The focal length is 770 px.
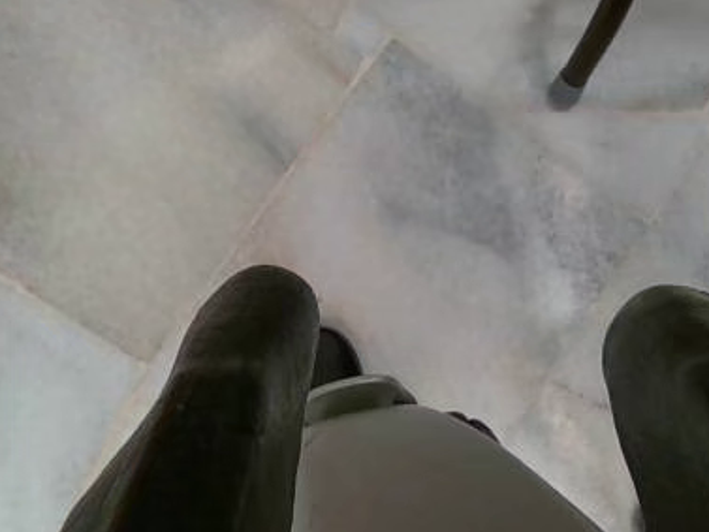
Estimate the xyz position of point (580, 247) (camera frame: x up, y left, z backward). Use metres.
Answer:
(0.016, -0.192, -0.644)

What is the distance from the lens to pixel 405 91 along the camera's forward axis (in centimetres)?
64.8

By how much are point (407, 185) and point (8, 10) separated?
35.2 cm

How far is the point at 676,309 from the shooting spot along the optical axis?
0.299ft

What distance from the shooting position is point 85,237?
634mm

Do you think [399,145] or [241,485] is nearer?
[241,485]

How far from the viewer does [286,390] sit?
0.086 m

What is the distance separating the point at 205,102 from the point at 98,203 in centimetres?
11.9

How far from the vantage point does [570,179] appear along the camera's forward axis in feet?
2.126

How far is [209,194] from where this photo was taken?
2.093ft

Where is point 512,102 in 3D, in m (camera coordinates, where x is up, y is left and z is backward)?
(0.138, -0.134, -0.649)

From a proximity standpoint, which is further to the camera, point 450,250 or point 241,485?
point 450,250

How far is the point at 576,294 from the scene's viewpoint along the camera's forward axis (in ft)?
2.107

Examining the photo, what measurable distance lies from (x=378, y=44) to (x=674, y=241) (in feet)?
0.995

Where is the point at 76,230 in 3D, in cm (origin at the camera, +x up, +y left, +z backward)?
(2.8, 22.3, -63.4)

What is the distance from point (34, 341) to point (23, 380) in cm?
3.3

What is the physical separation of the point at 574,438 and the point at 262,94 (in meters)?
0.389

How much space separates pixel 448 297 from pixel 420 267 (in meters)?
0.034

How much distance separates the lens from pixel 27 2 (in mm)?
648

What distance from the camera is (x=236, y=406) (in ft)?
0.234

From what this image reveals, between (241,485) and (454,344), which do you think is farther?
(454,344)
